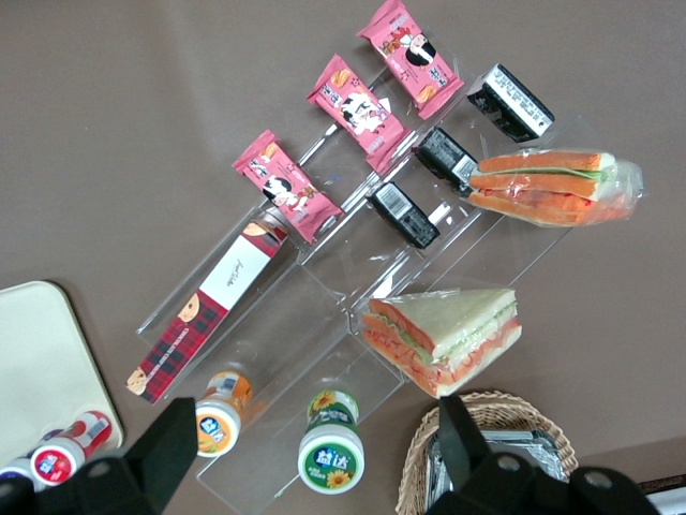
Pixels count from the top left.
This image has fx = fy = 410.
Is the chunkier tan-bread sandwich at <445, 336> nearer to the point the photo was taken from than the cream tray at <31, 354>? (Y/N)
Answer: Y
